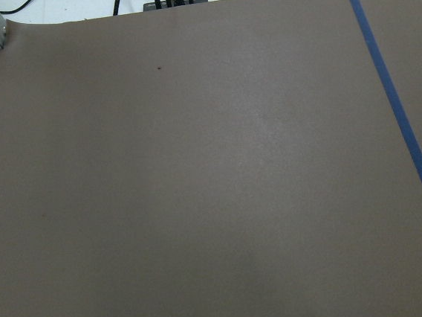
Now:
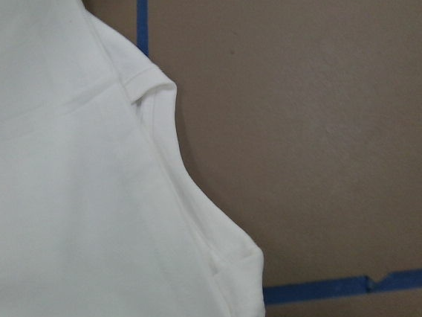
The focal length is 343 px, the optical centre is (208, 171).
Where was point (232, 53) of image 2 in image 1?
[44, 215]
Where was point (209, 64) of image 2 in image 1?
[21, 227]
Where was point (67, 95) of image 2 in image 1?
out of view
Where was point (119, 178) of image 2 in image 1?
out of view
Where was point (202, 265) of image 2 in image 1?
out of view
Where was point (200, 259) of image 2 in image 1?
out of view
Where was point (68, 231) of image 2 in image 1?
out of view
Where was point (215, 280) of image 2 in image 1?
out of view
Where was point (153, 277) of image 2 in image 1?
out of view
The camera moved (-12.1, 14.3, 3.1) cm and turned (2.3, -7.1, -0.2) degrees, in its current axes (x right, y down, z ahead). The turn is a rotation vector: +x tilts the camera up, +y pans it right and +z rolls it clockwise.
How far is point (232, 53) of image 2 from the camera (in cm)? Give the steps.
Same point in image 1: (44, 215)
Lens distortion: small
With the camera's turn undone = (44, 215) rotated by (-2.3, 7.1, 0.2) degrees = (93, 226)
Shift in y = 226 - 53 = 173 px
Pixels from centre = 226 - 171 = 55 px
Depth = (focal length * move down - pixels from centre * move ahead) / shift = (343 * 14.3 - 55 * 3.1) / 173 = (4904.9 - 170.5) / 173 = 4734.4 / 173 = 27.4 cm
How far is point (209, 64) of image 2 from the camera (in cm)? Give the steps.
Same point in image 1: (21, 227)
Lens distortion: small
With the camera's turn undone = (21, 227) rotated by (-2.3, 7.1, 0.2) degrees = (72, 237)
Shift in y = 237 - 64 = 173 px
Pixels from centre = 237 - 171 = 66 px
Depth = (focal length * move down - pixels from centre * move ahead) / shift = (343 * 14.3 - 66 * 3.1) / 173 = (4904.9 - 204.6) / 173 = 4700.3 / 173 = 27.2 cm
